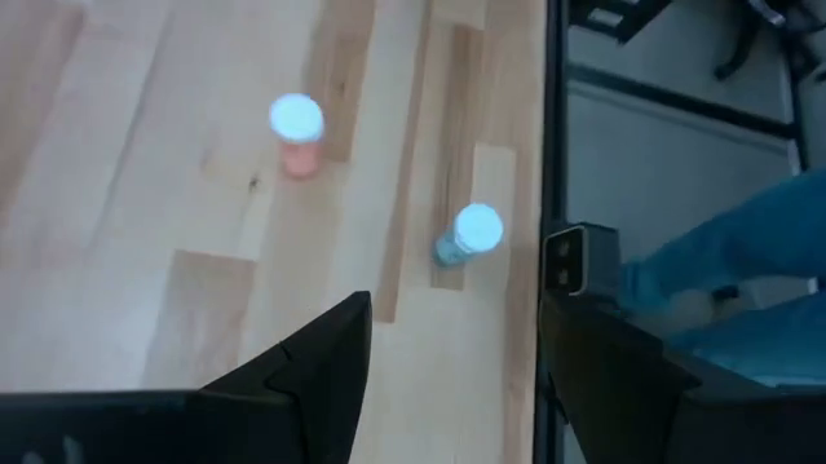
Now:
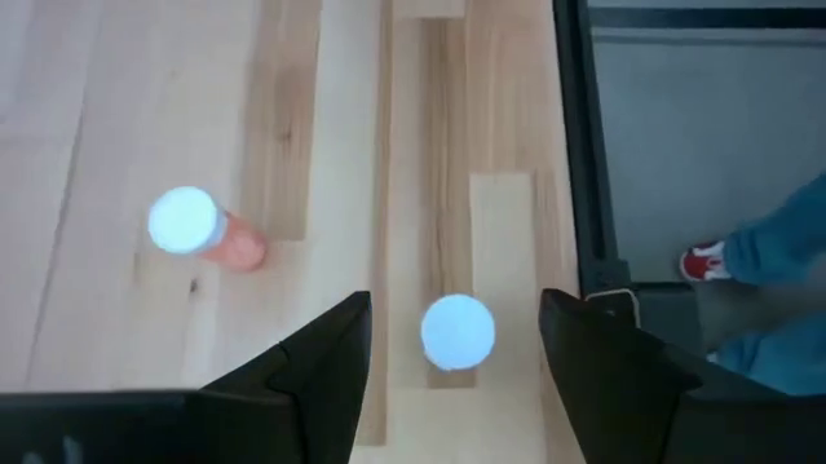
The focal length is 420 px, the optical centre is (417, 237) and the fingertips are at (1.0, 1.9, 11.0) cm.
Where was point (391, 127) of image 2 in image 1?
[422, 97]
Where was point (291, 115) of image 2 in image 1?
[346, 73]
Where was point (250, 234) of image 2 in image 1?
[311, 149]
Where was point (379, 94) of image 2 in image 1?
[415, 72]
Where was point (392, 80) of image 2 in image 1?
[426, 64]
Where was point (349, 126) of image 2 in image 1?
[391, 89]
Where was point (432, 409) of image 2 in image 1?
[431, 305]
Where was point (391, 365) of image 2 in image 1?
[404, 263]
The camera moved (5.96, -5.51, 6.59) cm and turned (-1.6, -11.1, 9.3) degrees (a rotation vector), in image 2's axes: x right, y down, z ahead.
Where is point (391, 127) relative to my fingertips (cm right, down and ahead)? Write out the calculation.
In image 1: (422, 97)
Lens distortion: small
Corrected for the turn = (422, 97) rotated by (1.6, 11.1, -9.3) degrees = (480, 76)
Parallax in x = 480 - 391 = 89 px
Pixels from centre = 480 - 417 = 63 px
Depth = (focal length × move right - pixels from centre × move ahead) / parallax = (420 × 5.96 - 63 × 6.59) / 89 = (2503.2 - 415.17) / 89 = 2088.03 / 89 = 23.5 cm
Right of the camera = (x - centre x) × depth / focal length = (391 - 417) × 23.5 / 420 = -1.5 cm
Down from the camera = (y - centre y) × depth / focal length = (127 - 237) × 23.5 / 420 = -6.2 cm
From the fingertips = (right, down, depth) - fingertips = (-1.5, -6.2, 23.5) - (1.0, 1.9, 11.0) = (-2.5, -8.1, 12.5) cm
Would closing now pinch that exact spot? no
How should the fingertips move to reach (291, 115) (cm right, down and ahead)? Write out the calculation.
In image 1: (346, 73)
Lens distortion: small
Corrected for the turn = (346, 73) rotated by (1.6, 11.1, -9.3) degrees = (401, 70)
Parallax in x = 401 - 291 = 110 px
Pixels from centre = 401 - 417 = -16 px
Depth = (focal length × move right - pixels from centre × move ahead) / parallax = (420 × 5.96 - (-16) × 6.59) / 110 = (2503.2 - (-105.44)) / 110 = 2608.64 / 110 = 23.7 cm
Right of the camera = (x - centre x) × depth / focal length = (291 - 417) × 23.7 / 420 = -7.1 cm
Down from the camera = (y - centre y) × depth / focal length = (115 - 237) × 23.7 / 420 = -6.9 cm
From the fingertips = (right, down, depth) - fingertips = (-7.1, -6.9, 23.7) - (1.0, 1.9, 11.0) = (-8.1, -8.8, 12.7) cm
Would closing now pinch that exact spot? no
